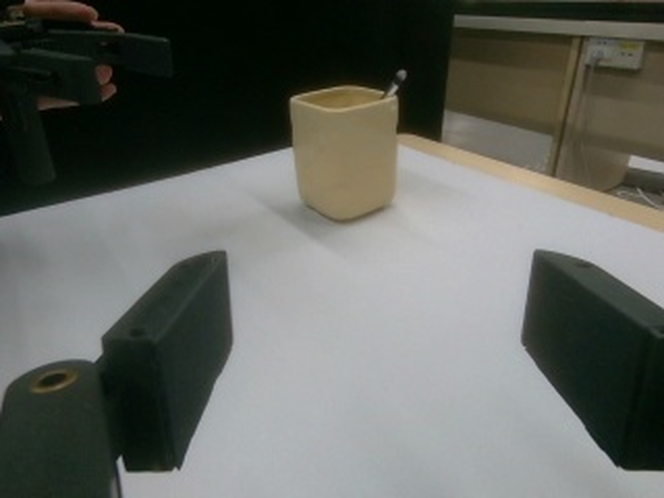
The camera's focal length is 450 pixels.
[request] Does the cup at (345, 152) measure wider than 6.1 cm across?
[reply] yes
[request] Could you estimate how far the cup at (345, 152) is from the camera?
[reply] 40.5 cm
